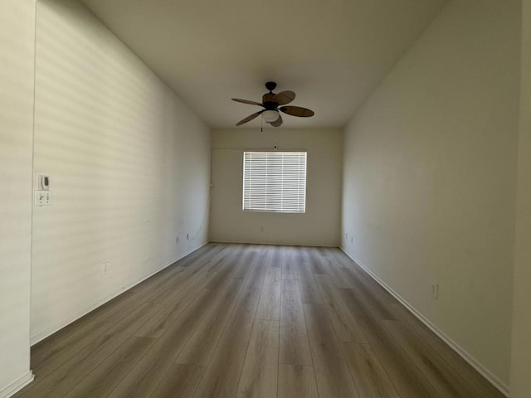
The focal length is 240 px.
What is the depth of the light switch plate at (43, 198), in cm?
171.6
